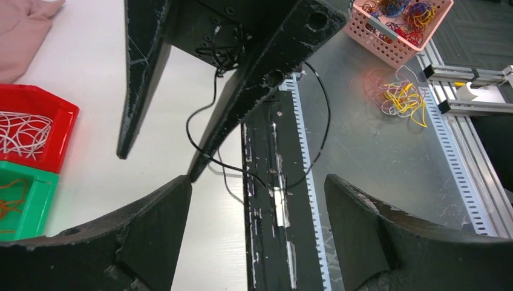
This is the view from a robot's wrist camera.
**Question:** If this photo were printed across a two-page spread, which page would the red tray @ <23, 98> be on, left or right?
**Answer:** Left

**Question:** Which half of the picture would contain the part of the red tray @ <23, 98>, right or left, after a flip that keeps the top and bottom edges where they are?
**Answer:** Right

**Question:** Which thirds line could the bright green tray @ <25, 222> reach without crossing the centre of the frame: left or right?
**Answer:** Left

